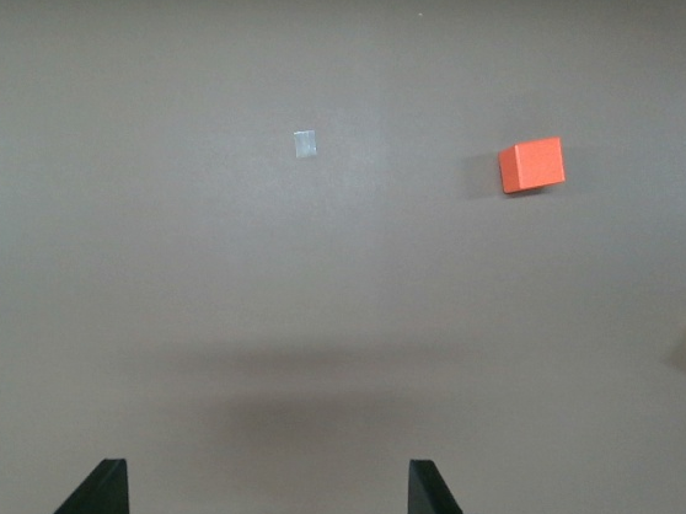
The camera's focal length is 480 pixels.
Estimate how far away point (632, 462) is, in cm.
60.1
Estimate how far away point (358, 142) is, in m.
0.569
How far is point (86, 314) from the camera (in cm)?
60.1
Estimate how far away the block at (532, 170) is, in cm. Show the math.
True size ≈ 5.1 cm
Edges: (527, 141), (536, 187)
Size in pixels = √((536 − 527)² + (187 − 141)²) = 47 px
Depth = focal length × true size / size in pixels = 480 × 5.1 / 47 = 52.1 cm
